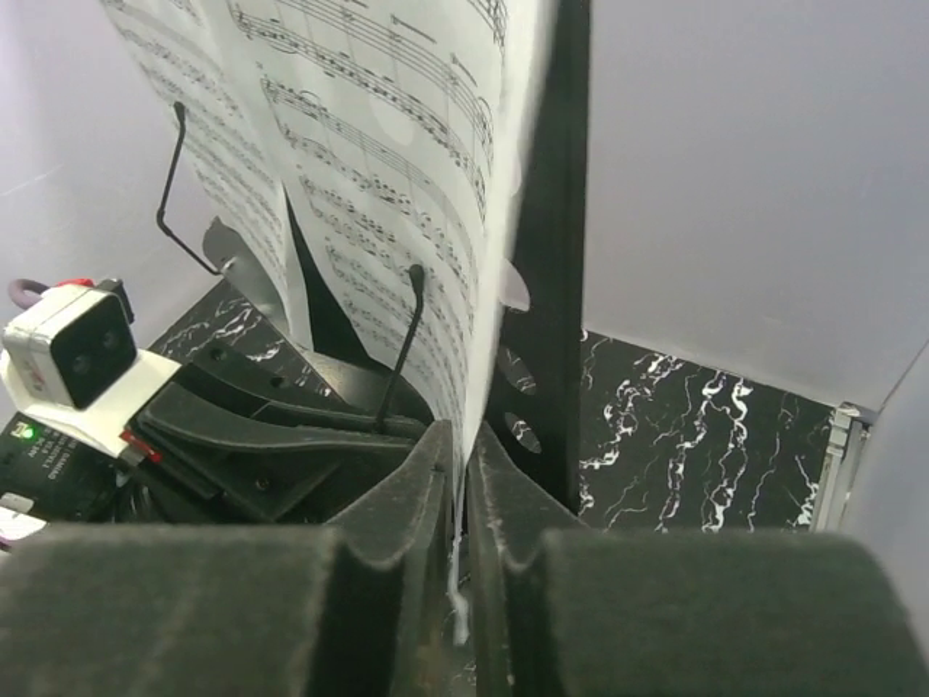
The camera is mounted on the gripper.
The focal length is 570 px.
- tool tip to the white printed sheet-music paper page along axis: 8 cm
